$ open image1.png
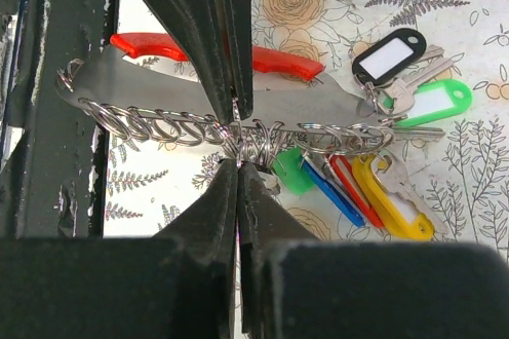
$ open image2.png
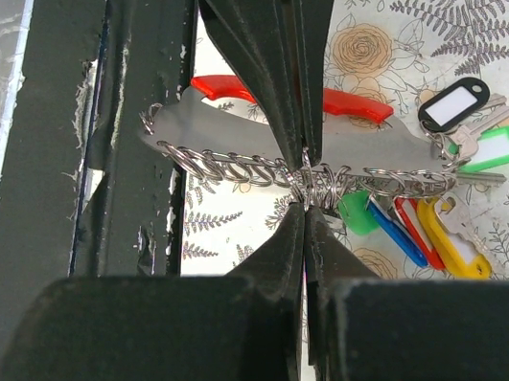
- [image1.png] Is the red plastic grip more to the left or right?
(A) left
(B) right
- (A) left
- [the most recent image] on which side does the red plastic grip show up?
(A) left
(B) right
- (B) right
